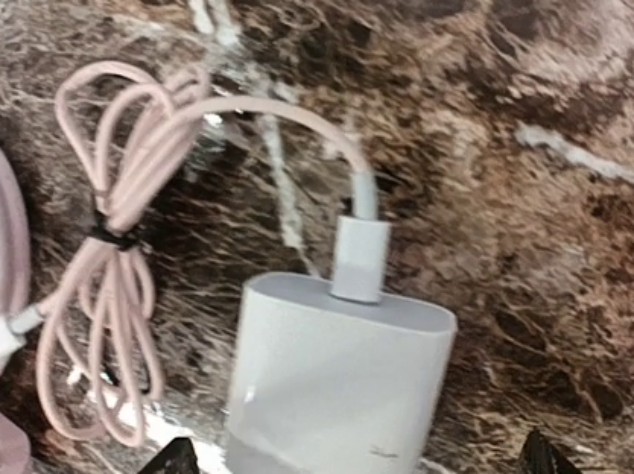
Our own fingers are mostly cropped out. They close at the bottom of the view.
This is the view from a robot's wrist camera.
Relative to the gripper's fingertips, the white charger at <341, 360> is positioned 0.3 cm left, 2.1 cm up and 0.9 cm forward.
